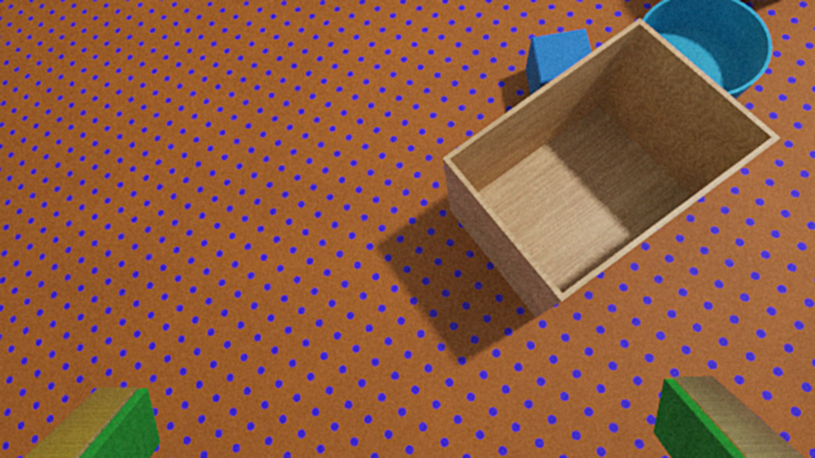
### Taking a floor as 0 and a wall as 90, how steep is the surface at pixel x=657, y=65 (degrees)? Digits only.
90

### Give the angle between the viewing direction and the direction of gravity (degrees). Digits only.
18

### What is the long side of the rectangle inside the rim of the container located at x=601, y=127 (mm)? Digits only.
118

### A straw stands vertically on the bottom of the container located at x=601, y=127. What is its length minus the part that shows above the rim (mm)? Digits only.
76

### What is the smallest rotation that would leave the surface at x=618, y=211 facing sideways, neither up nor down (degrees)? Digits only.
90

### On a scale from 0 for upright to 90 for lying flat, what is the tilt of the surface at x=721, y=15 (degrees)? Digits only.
2

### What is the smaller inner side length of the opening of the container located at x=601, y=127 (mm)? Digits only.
81

